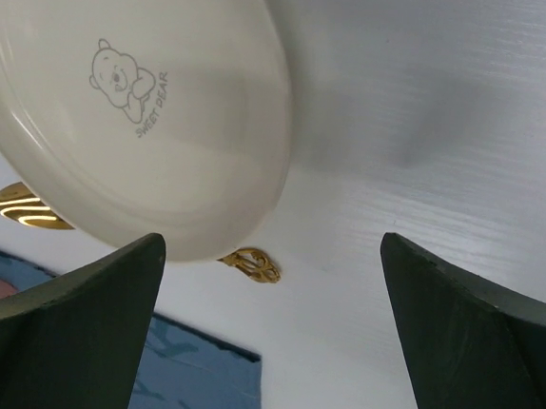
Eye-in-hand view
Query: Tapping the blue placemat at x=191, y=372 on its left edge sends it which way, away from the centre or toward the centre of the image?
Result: Toward the centre
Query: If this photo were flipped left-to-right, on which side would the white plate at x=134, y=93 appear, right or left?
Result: Right
